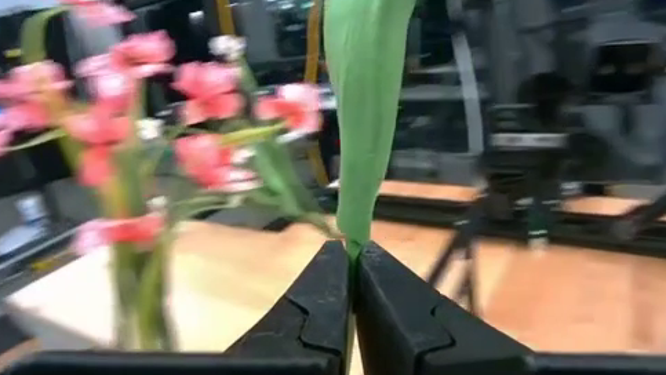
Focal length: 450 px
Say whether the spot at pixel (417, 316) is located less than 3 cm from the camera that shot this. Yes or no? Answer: no
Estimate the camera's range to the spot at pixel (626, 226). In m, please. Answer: 0.605 m
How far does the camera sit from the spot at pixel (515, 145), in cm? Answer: 38.3 cm
